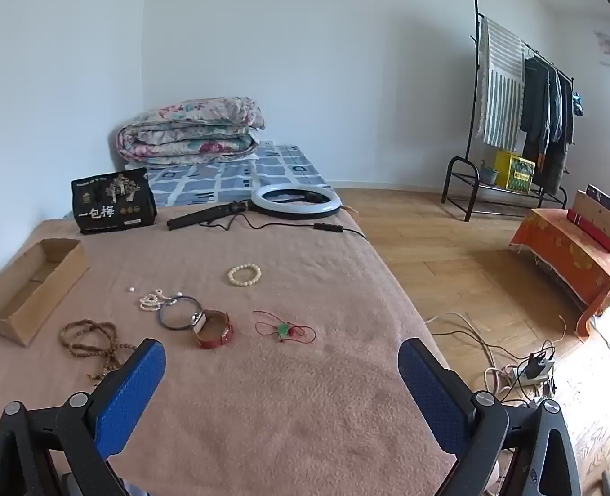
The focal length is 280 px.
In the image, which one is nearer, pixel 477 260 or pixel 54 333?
pixel 54 333

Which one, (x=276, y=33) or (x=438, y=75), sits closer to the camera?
(x=276, y=33)

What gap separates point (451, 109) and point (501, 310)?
1622 mm

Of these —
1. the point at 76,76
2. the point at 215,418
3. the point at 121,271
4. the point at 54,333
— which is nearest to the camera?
the point at 215,418

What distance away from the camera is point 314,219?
0.70 meters

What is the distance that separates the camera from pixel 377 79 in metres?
1.61

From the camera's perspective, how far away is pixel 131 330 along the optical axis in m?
0.34

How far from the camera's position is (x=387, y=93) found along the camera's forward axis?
166.4 cm

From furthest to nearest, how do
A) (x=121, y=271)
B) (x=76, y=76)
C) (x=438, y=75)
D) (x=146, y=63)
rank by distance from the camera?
(x=438, y=75) > (x=146, y=63) > (x=76, y=76) > (x=121, y=271)

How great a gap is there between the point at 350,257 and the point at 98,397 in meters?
0.52

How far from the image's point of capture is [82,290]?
1.314 ft

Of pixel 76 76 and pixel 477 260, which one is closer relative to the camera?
pixel 76 76

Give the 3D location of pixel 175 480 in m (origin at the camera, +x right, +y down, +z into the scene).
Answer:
(-0.122, 0.229, 0.178)

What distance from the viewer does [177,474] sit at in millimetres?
184

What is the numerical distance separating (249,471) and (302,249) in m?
0.43

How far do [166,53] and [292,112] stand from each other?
36.81 inches

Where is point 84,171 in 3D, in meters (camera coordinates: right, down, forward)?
(-0.928, -0.343, 0.873)

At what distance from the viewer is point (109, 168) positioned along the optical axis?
1.08 m

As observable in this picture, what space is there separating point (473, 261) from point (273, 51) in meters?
1.67

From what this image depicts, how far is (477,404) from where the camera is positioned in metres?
0.06

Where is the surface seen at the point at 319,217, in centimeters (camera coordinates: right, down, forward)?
(3.7, -7.7, 70.7)

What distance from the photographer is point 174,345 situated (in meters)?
0.33

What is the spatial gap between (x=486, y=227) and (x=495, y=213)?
0.40m
